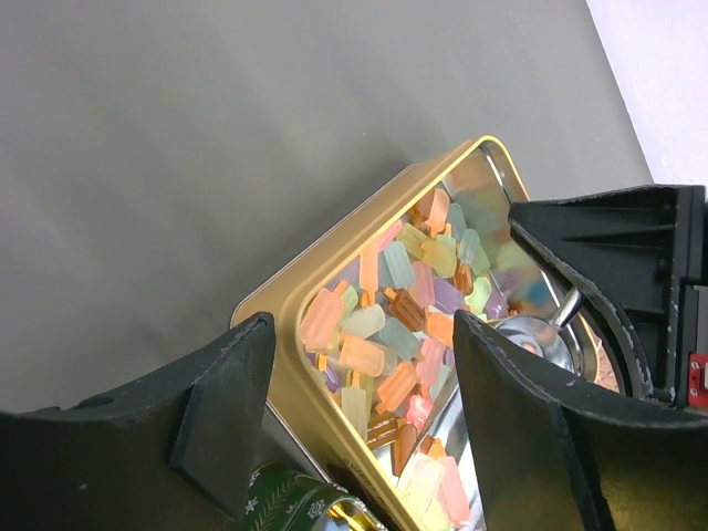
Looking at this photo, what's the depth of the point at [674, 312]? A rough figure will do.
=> 171 mm
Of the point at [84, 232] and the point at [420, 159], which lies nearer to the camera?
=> The point at [84, 232]
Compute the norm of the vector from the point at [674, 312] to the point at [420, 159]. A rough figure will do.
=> 169 mm
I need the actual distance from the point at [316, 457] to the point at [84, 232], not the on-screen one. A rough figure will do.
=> 130 mm
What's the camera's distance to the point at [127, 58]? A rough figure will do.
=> 176 mm
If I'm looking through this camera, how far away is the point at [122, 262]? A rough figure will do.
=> 164 mm
